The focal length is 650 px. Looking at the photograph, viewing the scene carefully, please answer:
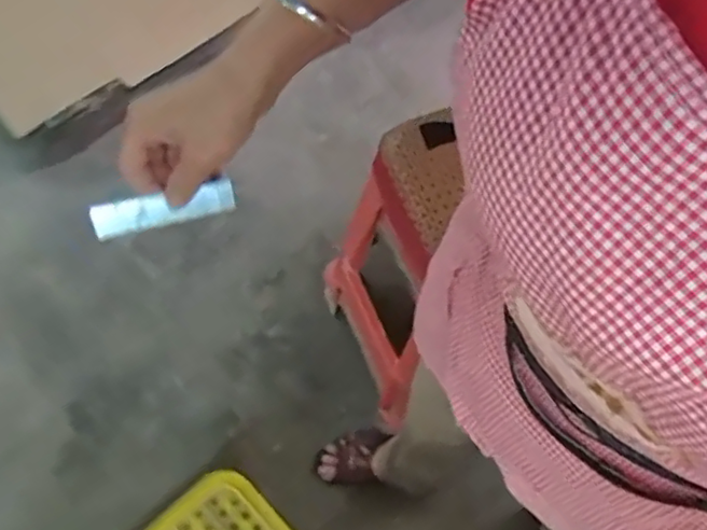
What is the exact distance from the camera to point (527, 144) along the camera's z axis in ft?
0.710

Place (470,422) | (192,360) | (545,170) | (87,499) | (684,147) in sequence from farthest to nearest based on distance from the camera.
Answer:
(192,360) > (87,499) > (470,422) > (545,170) > (684,147)

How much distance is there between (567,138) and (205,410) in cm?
118.4

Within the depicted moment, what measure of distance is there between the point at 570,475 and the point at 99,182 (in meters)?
1.331

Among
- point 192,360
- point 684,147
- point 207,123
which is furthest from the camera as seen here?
point 192,360

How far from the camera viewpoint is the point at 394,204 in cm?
86.1

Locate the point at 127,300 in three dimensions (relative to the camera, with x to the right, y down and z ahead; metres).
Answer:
(-0.449, 0.070, 1.292)

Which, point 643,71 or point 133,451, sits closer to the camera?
point 643,71

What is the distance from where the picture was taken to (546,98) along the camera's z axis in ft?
0.679

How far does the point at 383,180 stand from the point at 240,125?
0.462m

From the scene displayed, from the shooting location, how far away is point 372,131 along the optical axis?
5.044 ft

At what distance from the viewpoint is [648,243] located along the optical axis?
0.194 m

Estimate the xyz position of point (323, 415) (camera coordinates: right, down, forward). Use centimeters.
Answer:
(-6.0, 30.4, 131.3)

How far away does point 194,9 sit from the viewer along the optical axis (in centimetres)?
215.6

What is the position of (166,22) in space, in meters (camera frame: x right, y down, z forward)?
(-0.603, -0.784, 2.098)

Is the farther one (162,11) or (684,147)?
(162,11)

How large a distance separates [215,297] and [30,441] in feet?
1.425

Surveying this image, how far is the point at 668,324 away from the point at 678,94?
2.79 inches

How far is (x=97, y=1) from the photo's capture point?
194.1 cm

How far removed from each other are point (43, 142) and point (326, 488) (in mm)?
982

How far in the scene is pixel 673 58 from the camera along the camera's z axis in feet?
0.542

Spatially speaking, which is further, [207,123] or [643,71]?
[207,123]

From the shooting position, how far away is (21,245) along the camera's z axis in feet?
4.598
